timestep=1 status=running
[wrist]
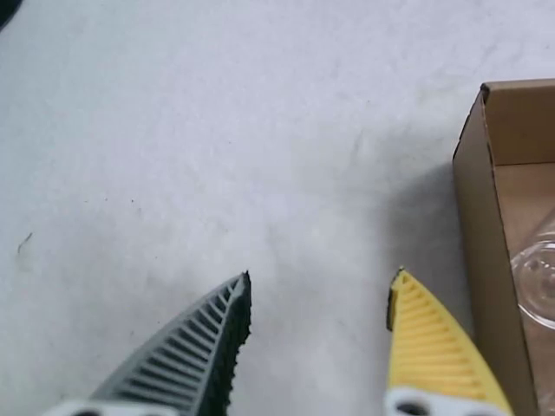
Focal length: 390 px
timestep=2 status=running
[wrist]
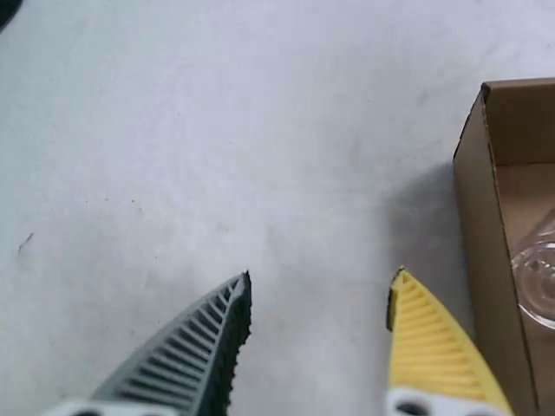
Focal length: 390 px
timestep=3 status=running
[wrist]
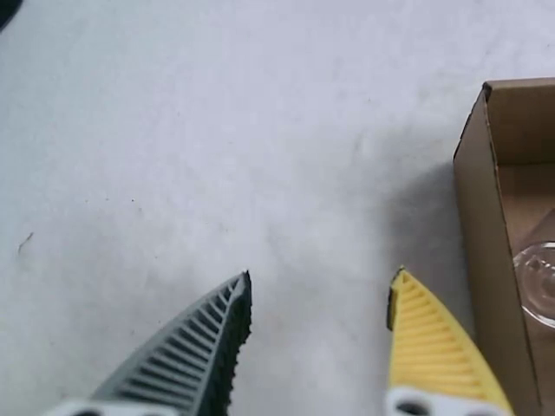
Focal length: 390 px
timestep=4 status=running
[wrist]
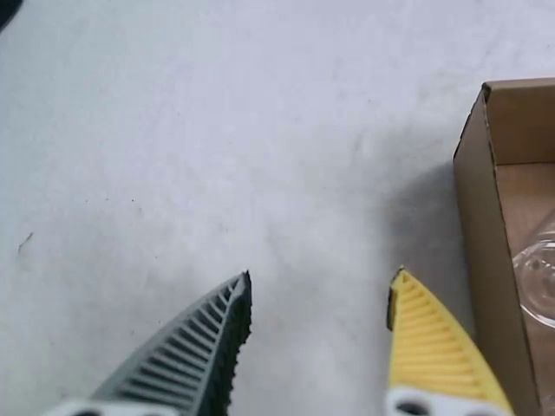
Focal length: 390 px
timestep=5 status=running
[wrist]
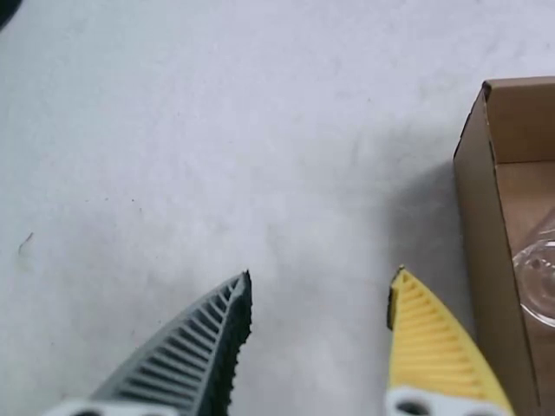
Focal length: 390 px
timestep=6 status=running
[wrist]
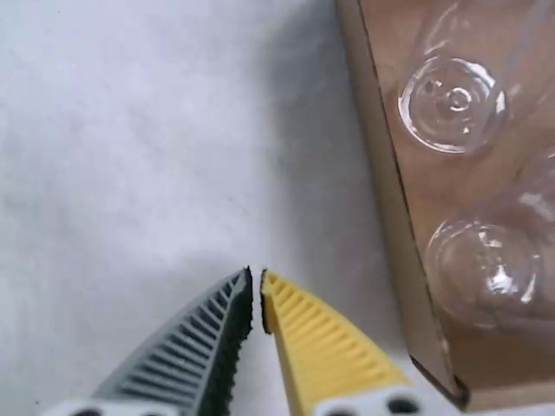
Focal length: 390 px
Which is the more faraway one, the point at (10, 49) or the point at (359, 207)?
the point at (10, 49)
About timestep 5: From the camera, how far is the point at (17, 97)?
27.2 centimeters
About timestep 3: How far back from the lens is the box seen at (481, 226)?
15.4 centimeters
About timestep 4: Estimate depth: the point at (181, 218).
20.8 centimeters
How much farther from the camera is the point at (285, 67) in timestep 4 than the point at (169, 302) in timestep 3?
6.2 centimeters
